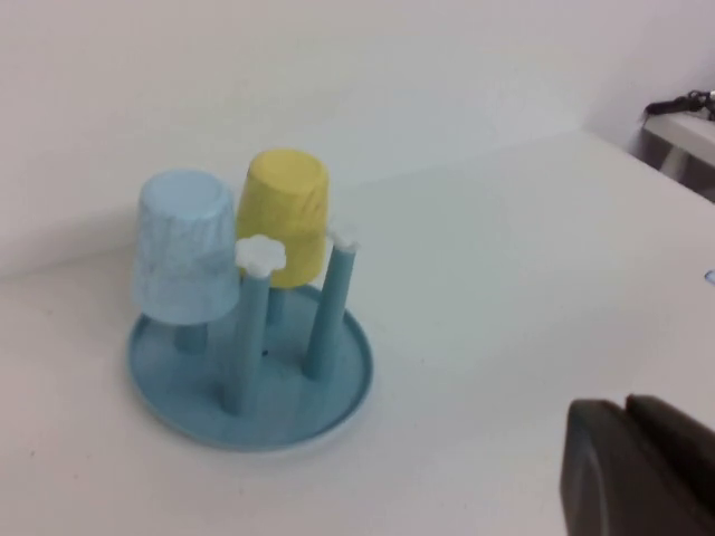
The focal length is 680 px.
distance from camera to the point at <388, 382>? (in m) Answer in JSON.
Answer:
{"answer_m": 0.546}
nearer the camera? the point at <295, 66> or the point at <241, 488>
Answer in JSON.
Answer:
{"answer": "point at <241, 488>"}
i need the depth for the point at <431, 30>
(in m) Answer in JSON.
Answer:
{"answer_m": 0.738}
